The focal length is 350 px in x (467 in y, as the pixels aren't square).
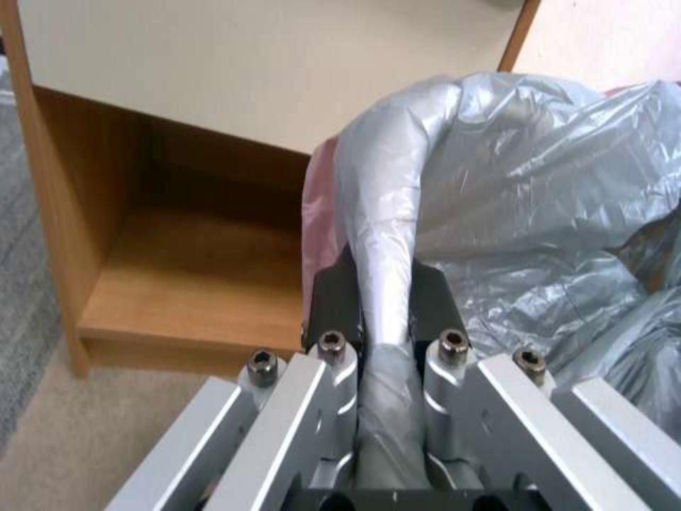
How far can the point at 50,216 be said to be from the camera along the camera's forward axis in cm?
31.0

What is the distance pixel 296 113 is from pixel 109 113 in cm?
25.9

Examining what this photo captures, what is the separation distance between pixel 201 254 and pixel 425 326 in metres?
0.458

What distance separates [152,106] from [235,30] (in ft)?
0.267

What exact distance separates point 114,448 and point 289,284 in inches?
10.05

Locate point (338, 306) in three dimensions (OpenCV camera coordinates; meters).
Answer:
(-0.001, 0.012, 0.110)

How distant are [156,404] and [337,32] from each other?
382mm

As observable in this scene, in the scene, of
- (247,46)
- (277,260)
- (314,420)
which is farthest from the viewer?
(277,260)

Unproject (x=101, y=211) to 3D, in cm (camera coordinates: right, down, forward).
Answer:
(-28.4, -3.9, 40.9)

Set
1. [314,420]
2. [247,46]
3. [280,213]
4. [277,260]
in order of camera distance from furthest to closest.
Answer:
[280,213] > [277,260] > [247,46] > [314,420]

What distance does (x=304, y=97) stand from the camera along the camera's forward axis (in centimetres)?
28.6

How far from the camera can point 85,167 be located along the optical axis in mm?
356

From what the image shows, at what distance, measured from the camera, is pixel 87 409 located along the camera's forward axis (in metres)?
0.396

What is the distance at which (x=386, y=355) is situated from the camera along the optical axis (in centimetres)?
10.1

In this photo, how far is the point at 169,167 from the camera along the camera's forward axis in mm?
602

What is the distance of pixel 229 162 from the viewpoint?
24.52 inches

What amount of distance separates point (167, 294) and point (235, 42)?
0.282 metres

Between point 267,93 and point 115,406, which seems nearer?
point 267,93

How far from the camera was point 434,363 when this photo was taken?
9.0cm

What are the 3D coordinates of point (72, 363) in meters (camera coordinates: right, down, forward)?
(-0.313, 0.095, 0.402)

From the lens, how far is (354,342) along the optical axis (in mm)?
100

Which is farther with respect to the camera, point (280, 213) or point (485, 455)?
point (280, 213)

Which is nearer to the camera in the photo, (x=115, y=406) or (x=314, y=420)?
(x=314, y=420)
